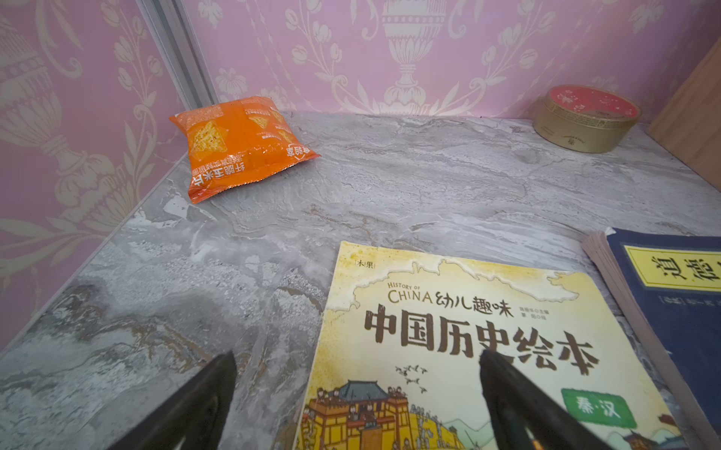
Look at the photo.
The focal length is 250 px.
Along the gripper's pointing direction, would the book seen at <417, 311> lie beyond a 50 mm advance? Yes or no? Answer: Yes.
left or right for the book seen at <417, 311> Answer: Right.
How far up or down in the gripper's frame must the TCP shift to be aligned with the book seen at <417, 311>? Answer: 42 mm down.
